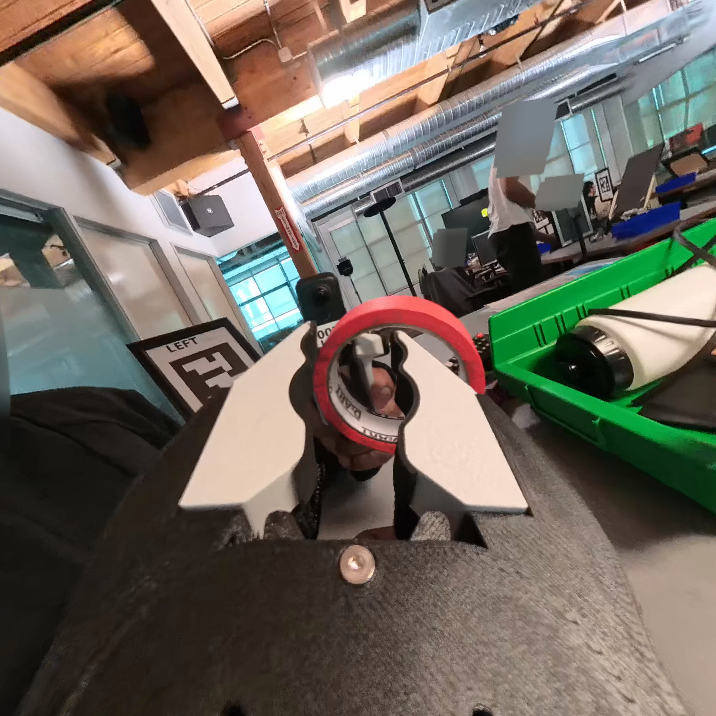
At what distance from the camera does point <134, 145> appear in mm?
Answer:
approx. 2732 mm
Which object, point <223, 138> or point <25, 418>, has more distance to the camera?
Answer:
point <223, 138>
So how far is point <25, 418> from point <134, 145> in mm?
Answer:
approx. 3590 mm
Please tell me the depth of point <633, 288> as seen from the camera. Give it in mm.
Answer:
approx. 305 mm
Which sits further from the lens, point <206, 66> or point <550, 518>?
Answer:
point <206, 66>
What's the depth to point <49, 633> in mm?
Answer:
approx. 180 mm
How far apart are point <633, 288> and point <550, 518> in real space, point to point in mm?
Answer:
approx. 356 mm
